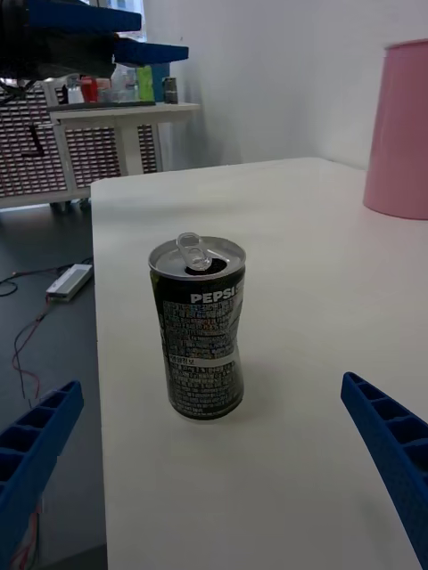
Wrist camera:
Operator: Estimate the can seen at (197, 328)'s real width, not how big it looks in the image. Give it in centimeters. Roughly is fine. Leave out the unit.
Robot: 4
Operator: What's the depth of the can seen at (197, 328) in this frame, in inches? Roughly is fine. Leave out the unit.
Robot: 7
